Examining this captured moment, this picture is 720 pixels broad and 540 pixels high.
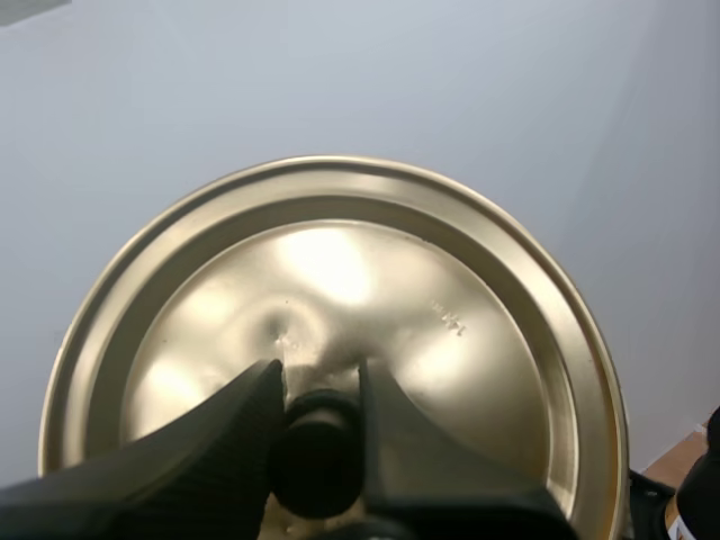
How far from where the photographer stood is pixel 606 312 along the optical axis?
1.829ft

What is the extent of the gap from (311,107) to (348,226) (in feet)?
1.06

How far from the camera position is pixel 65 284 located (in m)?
0.39

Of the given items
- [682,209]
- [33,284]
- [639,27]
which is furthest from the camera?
[682,209]

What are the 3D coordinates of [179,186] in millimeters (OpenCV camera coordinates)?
(-177, -78, 409)

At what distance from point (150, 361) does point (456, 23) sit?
45.5cm

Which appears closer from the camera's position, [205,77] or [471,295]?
[471,295]

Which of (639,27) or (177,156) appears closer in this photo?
(177,156)

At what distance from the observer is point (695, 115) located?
1.810 feet

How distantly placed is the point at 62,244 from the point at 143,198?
8.1 cm

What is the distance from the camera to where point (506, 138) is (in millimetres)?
486

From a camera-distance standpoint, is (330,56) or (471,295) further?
(330,56)

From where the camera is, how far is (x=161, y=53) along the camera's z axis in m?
0.39

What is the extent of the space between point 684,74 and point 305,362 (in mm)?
635

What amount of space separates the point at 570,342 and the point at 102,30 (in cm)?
44.6

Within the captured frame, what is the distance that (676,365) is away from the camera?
1.992 ft

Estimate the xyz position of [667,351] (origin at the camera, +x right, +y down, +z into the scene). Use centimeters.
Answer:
(41.4, 11.4, 59.9)

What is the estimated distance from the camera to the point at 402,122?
454 millimetres

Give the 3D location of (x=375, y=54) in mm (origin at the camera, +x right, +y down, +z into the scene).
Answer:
(7, -216, 438)

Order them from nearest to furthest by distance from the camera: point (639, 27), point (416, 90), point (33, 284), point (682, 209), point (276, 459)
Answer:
1. point (276, 459)
2. point (33, 284)
3. point (416, 90)
4. point (639, 27)
5. point (682, 209)

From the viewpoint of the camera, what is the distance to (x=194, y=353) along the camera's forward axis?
14.3cm

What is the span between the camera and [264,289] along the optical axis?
144mm

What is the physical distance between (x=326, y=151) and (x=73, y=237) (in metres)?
0.25
